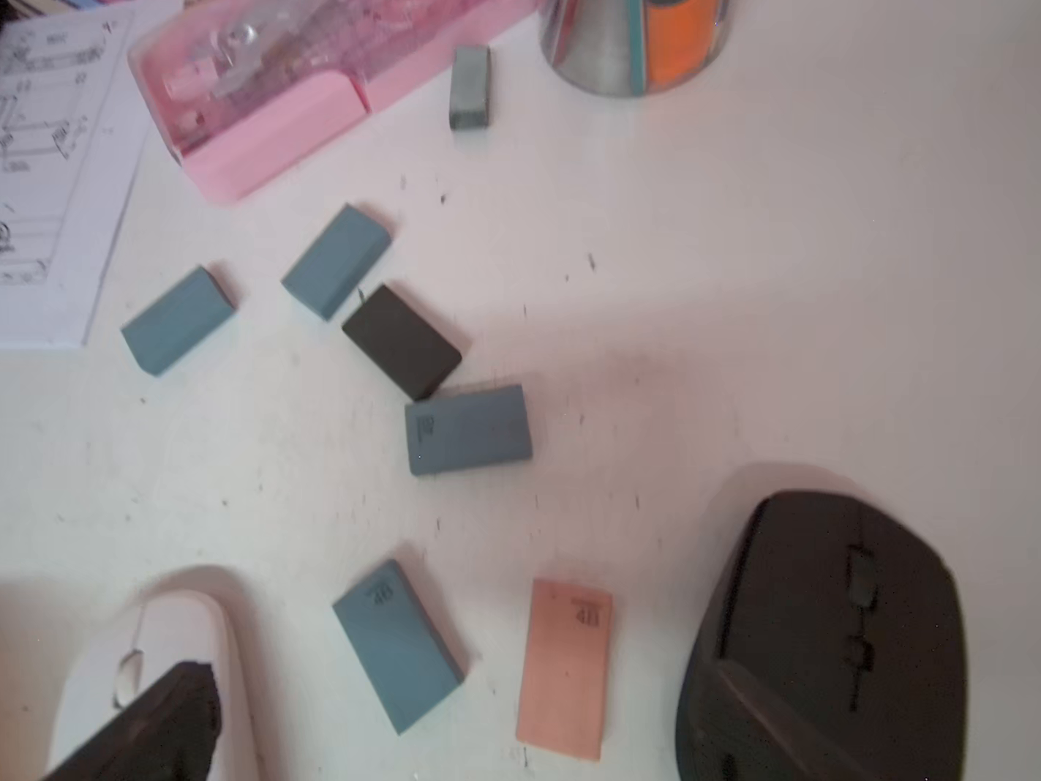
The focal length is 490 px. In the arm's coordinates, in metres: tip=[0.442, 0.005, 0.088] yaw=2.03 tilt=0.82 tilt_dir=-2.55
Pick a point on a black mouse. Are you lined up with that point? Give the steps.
Black mouse: pixel (821, 703)
Where the gripper would land if lowered vertically: (508, 653)
Gap right in the image ≈ 0.085 m
Gap up in the image ≈ -0.008 m
Image right, in the arm's axes = (cos(yaw), sin(yaw)) = (cos(2.03), sin(2.03)) = (-0.443, 0.896)
Image up, in the arm's axes = (-sin(yaw), cos(yaw)) = (-0.896, -0.443)
Move = gap right * image right + gap up * image up = 0.085 * (-0.443, 0.896) + (-0.008) * (-0.896, -0.443) = (-0.030, 0.080) m
New position = tip + move = (0.442, 0.005) + (-0.030, 0.080) = (0.412, 0.085) m
Distance to move = sqrt((-0.030)^2 + 0.080^2) = 0.085 m
Lined up (within 0.02 m)? 0.085 >= 0.02, so no
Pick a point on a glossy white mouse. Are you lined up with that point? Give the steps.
Glossy white mouse: pixel (168, 630)
Where the gripper would land if lowered vertically: (508, 653)
Gap right in the image ≈ -0.124 m
Gap up in the image ≈ 0.006 m
Image right, in the arm's axes = (cos(yaw), sin(yaw)) = (cos(2.03), sin(2.03)) = (-0.443, 0.896)
Image up, in the arm's axes = (-sin(yaw), cos(yaw)) = (-0.896, -0.443)
Move = gap right * image right + gap up * image up = -0.124 * (-0.443, 0.896) + 0.006 * (-0.896, -0.443) = (0.050, -0.114) m
New position = tip + move = (0.442, 0.005) + (0.050, -0.114) = (0.492, -0.109) m
Distance to move = sqrt(0.050^2 + (-0.114)^2) = 0.124 m
Lined up (within 0.02 m)? 0.124 >= 0.02, so no
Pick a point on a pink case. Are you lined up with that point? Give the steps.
Pink case: pixel (232, 146)
Where the gripper would land if lowered vertically: (508, 653)
Gap right in the image ≈ -0.129 m
Gap up in the image ≈ 0.210 m
Image right, in the arm's axes = (cos(yaw), sin(yaw)) = (cos(2.03), sin(2.03)) = (-0.443, 0.896)
Image up, in the arm's axes = (-sin(yaw), cos(yaw)) = (-0.896, -0.443)
Move = gap right * image right + gap up * image up = -0.129 * (-0.443, 0.896) + 0.210 * (-0.896, -0.443) = (-0.131, -0.209) m
New position = tip + move = (0.442, 0.005) + (-0.131, -0.209) = (0.311, -0.204) m
Distance to move = sqrt((-0.131)^2 + (-0.209)^2) = 0.247 m
Lined up (within 0.02 m)? 0.247 >= 0.02, so no
